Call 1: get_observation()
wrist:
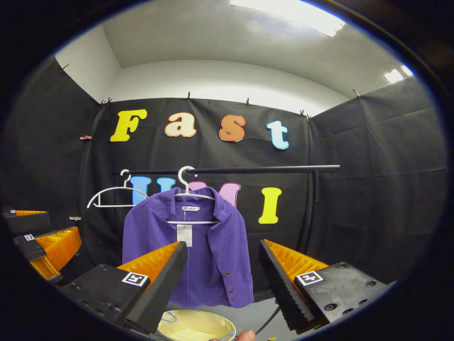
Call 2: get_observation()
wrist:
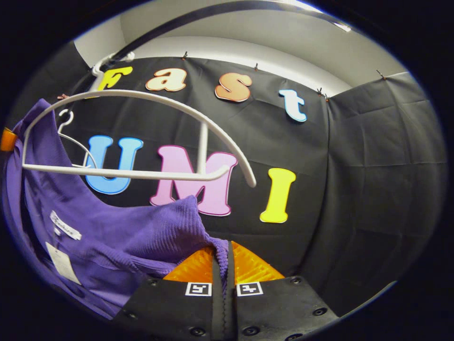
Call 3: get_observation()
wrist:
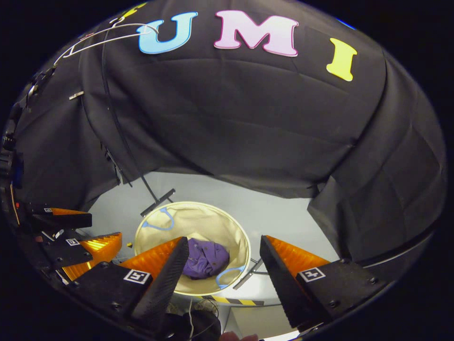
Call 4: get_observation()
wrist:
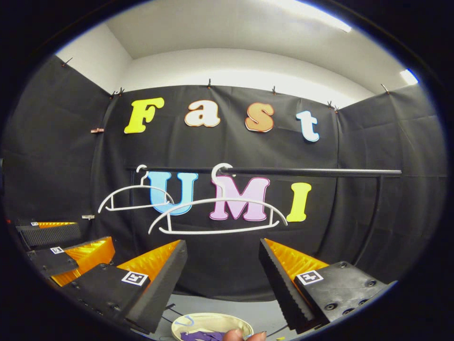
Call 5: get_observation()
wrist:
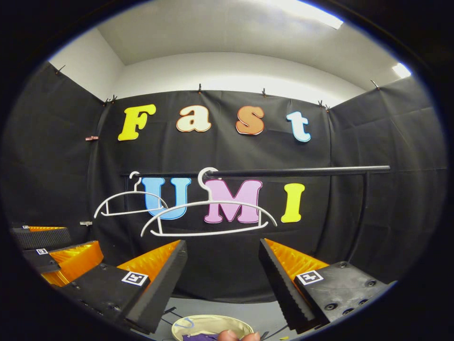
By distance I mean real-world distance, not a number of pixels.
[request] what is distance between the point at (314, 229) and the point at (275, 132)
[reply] 34.0 inches
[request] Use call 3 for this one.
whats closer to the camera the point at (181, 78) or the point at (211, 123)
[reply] the point at (181, 78)
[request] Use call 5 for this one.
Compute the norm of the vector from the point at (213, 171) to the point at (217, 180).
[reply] 21.0 inches
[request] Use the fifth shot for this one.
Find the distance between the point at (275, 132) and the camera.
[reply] 38.4 inches
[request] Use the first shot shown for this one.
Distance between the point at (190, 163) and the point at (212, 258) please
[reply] 27.6 inches
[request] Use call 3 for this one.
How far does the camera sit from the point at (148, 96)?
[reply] 24.5 inches
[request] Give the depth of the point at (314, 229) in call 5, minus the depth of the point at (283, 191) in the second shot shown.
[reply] 8.8 inches
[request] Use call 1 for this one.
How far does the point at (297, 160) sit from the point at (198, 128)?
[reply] 32.7 inches
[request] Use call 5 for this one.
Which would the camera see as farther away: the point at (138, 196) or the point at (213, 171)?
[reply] the point at (138, 196)
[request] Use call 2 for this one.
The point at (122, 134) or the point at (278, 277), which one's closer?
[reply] the point at (278, 277)
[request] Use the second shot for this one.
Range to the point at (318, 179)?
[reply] 30.4 inches
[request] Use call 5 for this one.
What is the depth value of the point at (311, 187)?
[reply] 37.9 inches
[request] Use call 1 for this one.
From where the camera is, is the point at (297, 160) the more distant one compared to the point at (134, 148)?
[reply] yes
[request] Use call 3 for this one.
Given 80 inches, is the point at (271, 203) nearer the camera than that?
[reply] yes
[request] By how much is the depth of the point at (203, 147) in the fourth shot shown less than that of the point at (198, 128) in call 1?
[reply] 5.4 inches
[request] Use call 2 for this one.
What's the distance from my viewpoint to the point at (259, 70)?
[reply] 31.6 inches
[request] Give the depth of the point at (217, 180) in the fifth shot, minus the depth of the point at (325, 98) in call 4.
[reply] -7.0 inches
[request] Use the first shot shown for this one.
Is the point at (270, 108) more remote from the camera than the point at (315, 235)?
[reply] yes
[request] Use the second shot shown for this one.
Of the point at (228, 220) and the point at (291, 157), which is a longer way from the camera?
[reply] the point at (291, 157)
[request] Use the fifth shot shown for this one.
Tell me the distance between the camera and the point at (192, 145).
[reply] 35.7 inches
